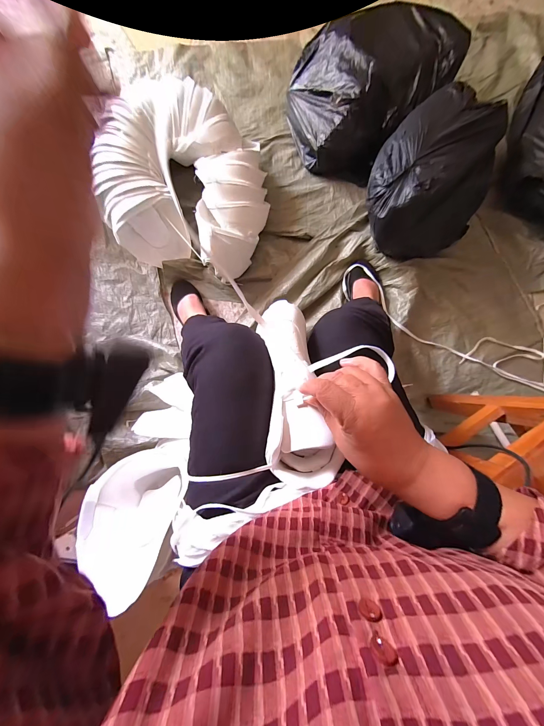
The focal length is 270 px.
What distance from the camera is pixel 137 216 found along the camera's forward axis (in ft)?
2.48

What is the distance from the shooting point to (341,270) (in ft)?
2.70

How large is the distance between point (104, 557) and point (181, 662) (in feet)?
0.98

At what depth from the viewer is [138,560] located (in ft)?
1.22

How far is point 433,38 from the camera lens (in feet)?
2.29

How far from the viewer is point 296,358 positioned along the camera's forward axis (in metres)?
0.33

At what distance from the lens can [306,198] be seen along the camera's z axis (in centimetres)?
86.0

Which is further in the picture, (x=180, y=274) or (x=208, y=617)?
(x=180, y=274)

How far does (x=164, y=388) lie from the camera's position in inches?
27.76

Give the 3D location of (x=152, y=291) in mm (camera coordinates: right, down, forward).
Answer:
(-369, -222, 838)

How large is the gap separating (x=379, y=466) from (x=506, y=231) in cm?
101.9

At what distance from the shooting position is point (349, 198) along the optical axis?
2.858 feet

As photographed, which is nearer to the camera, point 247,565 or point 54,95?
point 54,95

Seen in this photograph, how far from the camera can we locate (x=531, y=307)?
0.86 metres

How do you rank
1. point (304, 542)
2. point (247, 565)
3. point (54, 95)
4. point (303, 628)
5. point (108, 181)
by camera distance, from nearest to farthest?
point (54, 95)
point (303, 628)
point (247, 565)
point (304, 542)
point (108, 181)

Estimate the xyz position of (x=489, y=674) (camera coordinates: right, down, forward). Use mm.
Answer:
(107, 153, 133)

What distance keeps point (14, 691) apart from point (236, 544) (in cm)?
14.4

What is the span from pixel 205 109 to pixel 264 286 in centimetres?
48.5

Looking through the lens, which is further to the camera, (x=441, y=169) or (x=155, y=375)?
(x=155, y=375)

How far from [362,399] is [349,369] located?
0.146 ft

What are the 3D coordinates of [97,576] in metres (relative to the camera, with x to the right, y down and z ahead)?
(-0.221, 0.270, 0.344)

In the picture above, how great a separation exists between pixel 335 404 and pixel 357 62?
92.7 centimetres

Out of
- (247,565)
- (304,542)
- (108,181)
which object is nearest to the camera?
(247,565)
